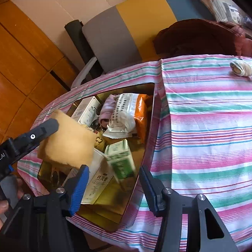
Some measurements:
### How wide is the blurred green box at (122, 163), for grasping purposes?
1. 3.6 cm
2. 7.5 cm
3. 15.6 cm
1.

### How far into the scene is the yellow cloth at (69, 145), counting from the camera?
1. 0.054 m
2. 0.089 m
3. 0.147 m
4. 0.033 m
3.

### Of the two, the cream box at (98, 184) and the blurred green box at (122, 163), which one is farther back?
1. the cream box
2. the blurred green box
1.

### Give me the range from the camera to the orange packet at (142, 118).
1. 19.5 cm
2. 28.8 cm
1.

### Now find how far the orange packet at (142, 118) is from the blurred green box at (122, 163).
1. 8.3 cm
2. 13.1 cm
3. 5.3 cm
1.

